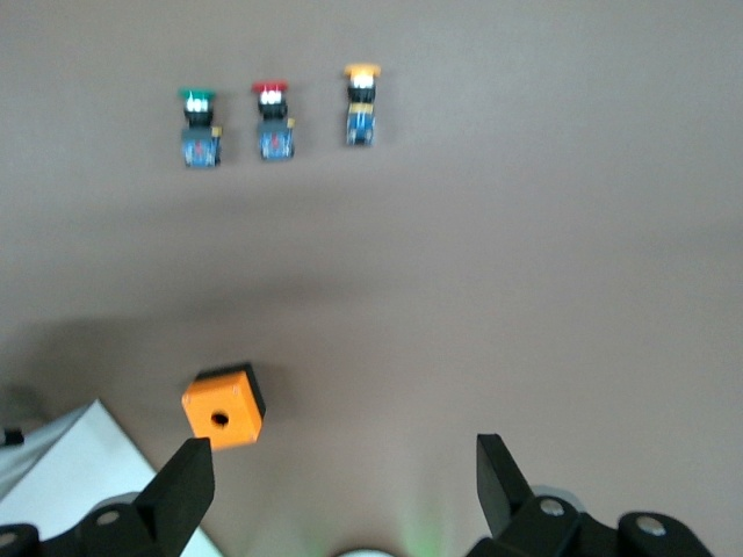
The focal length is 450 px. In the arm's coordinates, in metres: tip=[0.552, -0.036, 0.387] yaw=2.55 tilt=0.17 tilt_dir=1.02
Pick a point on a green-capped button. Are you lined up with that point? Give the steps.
Green-capped button: at (199, 127)
Spot straight below the gripper: (358, 236)
Offset right in the picture ≈ -0.165 m
Offset up in the picture ≈ 0.126 m
Picture right, in the arm's axes = (cos(yaw), sin(yaw)) = (cos(2.55), sin(2.55)) = (-0.830, 0.558)
Picture up, in the arm's axes = (-sin(yaw), cos(yaw)) = (-0.558, -0.830)
Move = offset right * picture right + offset up * picture up = -0.165 * (-0.830, 0.558) + 0.126 * (-0.558, -0.830) = (0.067, -0.197) m
New position = tip + move = (0.552, -0.036) + (0.067, -0.197) = (0.619, -0.233) m
Distance to move = sqrt(0.067^2 + (-0.197)^2) = 0.208 m
Lined up (within 0.02 m)? 0.208 >= 0.02, so no
